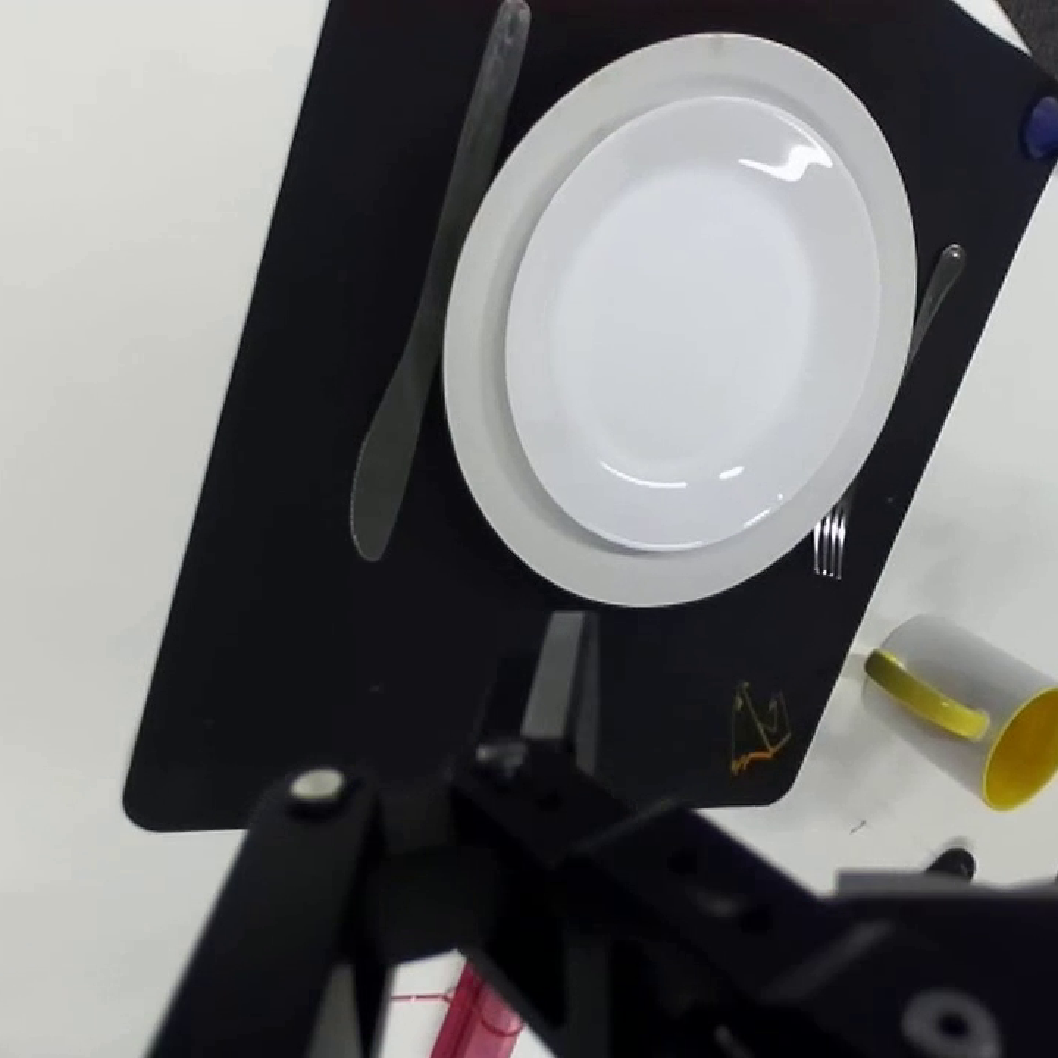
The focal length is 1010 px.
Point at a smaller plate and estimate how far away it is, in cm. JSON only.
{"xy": [694, 306], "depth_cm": 43.3}
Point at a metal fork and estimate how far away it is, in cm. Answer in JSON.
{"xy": [832, 531], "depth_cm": 54.3}
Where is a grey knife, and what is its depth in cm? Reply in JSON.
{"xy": [387, 450], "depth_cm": 39.0}
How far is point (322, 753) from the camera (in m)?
0.424
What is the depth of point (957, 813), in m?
0.748
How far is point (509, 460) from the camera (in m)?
0.394
